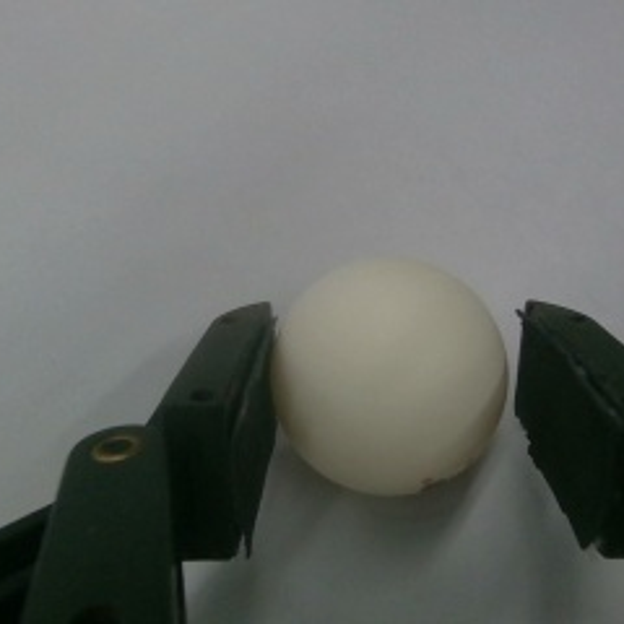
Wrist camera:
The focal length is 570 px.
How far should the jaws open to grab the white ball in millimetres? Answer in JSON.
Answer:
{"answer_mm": 32}
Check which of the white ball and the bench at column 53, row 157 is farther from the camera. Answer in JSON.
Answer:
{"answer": "bench"}
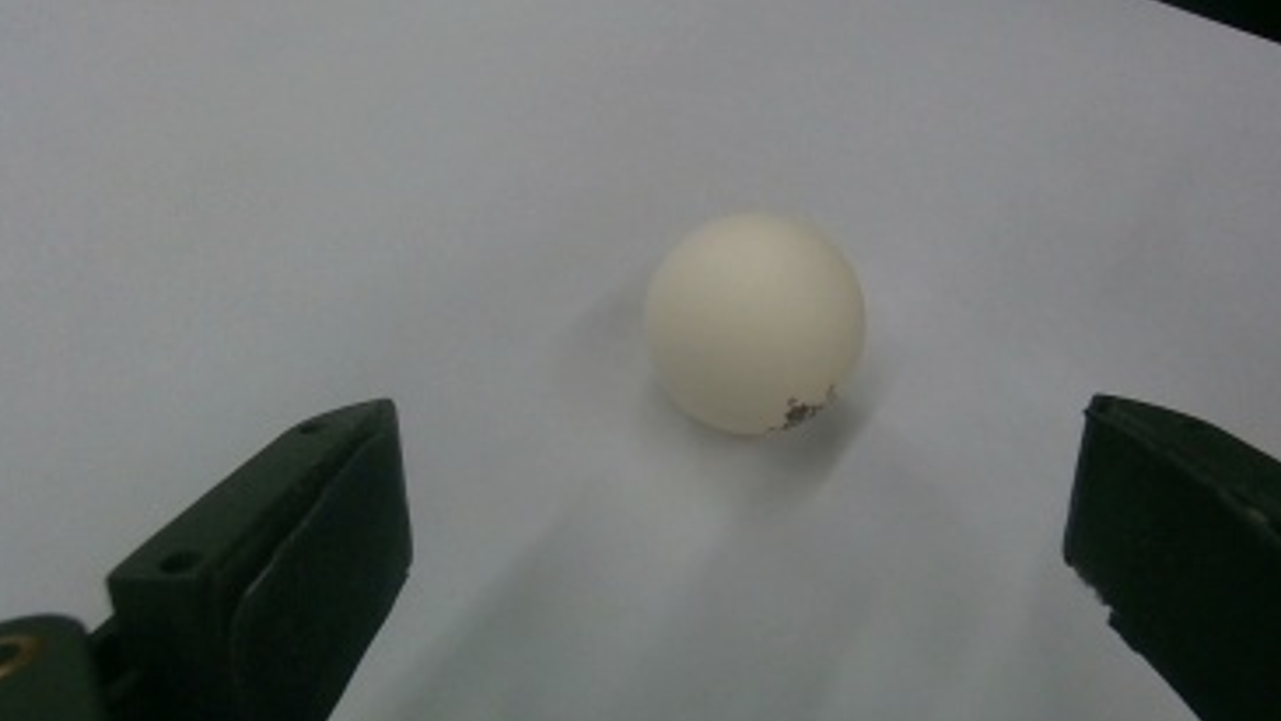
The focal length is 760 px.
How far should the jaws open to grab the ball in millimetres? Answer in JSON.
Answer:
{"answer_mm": 38}
